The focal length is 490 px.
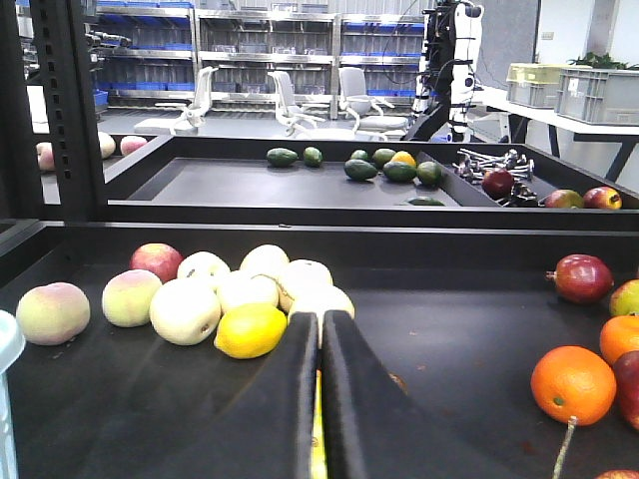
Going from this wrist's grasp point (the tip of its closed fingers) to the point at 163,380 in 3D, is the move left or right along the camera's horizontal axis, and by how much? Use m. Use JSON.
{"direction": "left", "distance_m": 0.177}

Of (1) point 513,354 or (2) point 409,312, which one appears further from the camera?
(2) point 409,312

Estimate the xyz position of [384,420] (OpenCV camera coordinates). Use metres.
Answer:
(0.010, 0.029, 0.073)

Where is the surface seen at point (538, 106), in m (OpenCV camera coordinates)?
(1.174, -0.629, 2.640)

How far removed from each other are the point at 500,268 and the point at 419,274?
5.88 inches

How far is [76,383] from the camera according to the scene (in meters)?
0.561

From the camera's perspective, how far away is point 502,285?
0.819 m

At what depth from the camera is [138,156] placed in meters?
1.292

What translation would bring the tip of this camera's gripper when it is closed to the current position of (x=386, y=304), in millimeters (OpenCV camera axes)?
(104, 92, 625)

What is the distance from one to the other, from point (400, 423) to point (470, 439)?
0.481 metres

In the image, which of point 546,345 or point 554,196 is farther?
point 554,196

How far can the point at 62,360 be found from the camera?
599mm

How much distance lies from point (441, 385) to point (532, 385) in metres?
0.096

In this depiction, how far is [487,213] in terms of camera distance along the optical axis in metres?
0.950

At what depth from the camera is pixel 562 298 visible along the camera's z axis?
781mm

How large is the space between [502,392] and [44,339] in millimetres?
545

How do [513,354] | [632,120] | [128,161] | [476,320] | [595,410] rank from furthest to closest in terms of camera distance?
[632,120] → [128,161] → [476,320] → [513,354] → [595,410]

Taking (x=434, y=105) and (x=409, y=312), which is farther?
(x=434, y=105)

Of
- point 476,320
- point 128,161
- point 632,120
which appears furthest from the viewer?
point 632,120

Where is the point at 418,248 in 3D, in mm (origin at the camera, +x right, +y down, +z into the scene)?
(176, 43, 858)

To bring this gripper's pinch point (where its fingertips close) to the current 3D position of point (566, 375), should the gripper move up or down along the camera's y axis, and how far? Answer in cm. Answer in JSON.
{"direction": "down", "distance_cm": 12.2}

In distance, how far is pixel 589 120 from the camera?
2207 mm

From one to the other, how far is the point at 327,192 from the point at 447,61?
134.4 cm

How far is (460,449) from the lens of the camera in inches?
2.60

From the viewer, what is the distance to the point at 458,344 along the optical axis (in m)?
0.650

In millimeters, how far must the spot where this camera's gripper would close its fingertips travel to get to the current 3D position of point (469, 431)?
451

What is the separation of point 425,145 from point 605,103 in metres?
1.049
